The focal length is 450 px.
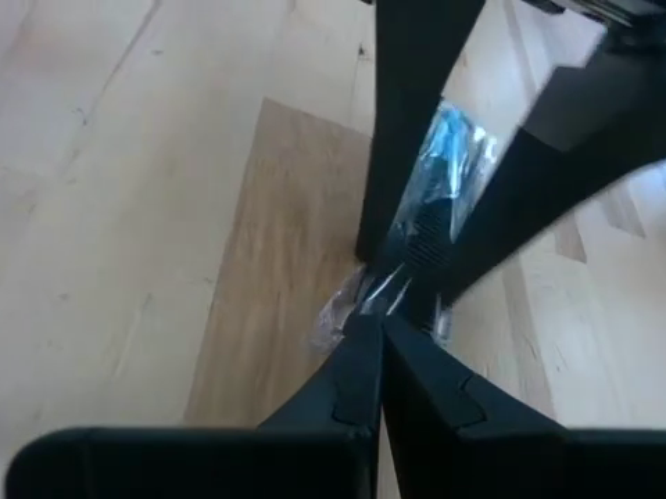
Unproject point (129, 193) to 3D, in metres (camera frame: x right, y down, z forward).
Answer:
(-0.052, -0.014, 0.115)

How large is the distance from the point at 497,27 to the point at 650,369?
198mm

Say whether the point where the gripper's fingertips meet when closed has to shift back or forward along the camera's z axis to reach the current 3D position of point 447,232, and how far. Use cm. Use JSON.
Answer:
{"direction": "forward", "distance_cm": 2.8}

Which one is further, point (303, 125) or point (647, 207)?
point (647, 207)

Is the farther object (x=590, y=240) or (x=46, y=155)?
(x=590, y=240)

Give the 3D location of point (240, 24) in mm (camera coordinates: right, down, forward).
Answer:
(-34, -84, 167)

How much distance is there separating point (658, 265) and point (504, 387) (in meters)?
0.116

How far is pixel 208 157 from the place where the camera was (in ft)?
0.427

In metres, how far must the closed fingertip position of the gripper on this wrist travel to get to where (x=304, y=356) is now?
0.021

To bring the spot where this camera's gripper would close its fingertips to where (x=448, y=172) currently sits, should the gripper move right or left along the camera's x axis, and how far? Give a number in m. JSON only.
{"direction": "right", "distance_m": 0.026}

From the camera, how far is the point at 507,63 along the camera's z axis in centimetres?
23.6

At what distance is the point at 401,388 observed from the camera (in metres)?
0.082

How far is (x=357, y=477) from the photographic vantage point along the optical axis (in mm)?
35

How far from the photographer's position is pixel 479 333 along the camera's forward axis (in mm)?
134

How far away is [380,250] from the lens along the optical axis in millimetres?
128

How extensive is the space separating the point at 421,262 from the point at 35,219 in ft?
0.316

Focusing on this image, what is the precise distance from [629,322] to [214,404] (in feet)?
0.497

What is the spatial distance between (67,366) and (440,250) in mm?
96

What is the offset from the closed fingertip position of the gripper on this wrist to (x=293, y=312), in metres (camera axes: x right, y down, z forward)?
(-0.023, -0.004, 0.006)

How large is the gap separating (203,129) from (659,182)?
233 mm

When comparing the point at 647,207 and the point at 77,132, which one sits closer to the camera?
the point at 77,132

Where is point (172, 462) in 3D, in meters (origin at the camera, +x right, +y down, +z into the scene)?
(-0.012, 0.016, 0.034)

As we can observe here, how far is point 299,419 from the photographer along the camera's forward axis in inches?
2.36

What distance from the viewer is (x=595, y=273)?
17.0 centimetres

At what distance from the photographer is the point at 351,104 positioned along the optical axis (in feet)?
0.548

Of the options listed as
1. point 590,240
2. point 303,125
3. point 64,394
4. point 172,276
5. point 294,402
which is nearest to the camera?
point 294,402

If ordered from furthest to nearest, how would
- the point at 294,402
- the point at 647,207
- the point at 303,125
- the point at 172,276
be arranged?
the point at 647,207 > the point at 303,125 > the point at 172,276 > the point at 294,402
